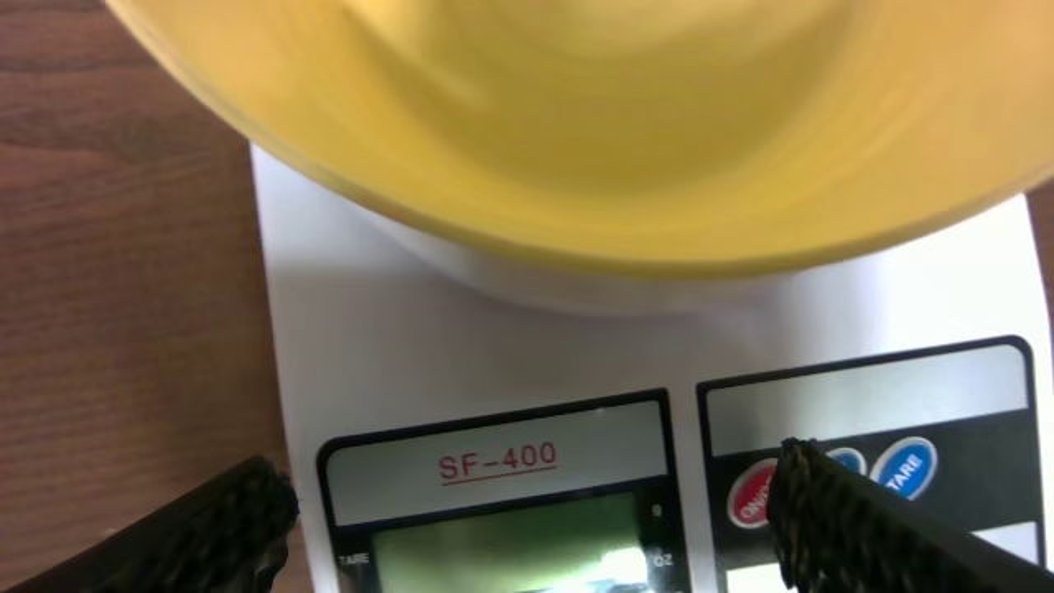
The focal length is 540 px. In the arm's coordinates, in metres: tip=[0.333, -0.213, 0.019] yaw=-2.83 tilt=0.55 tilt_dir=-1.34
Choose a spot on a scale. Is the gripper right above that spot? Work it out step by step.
Scale: at (493, 356)
Where the gripper would land: (523, 476)
Gap right in the image: about -0.006 m
Gap up in the image: about 0.023 m
Image right, in the arm's axes = (cos(yaw), sin(yaw)) = (cos(-2.83), sin(-2.83)) = (-0.952, -0.307)
Image up, in the arm's axes = (-sin(yaw), cos(yaw)) = (0.307, -0.952)
Move = gap right * image right + gap up * image up = -0.006 * (-0.952, -0.307) + 0.023 * (0.307, -0.952) = (0.013, -0.020) m
New position = tip + move = (0.333, -0.213) + (0.013, -0.020) = (0.346, -0.233) m
Distance to move = sqrt(0.013^2 + (-0.020)^2) = 0.024 m
Lined up (within 0.02 m)? 0.024 >= 0.02, so no
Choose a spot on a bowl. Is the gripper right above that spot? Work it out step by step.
Bowl: at (626, 134)
Where the gripper would land: (523, 476)
Gap right in the image: about 0.015 m
Gap up in the image: about 0.058 m
Image right, in the arm's axes = (cos(yaw), sin(yaw)) = (cos(-2.83), sin(-2.83)) = (-0.952, -0.307)
Image up, in the arm's axes = (-sin(yaw), cos(yaw)) = (0.307, -0.952)
Move = gap right * image right + gap up * image up = 0.015 * (-0.952, -0.307) + 0.058 * (0.307, -0.952) = (0.004, -0.060) m
New position = tip + move = (0.333, -0.213) + (0.004, -0.060) = (0.337, -0.273) m
Distance to move = sqrt(0.004^2 + (-0.060)^2) = 0.060 m
Lined up (within 0.02 m)? 0.060 >= 0.02, so no
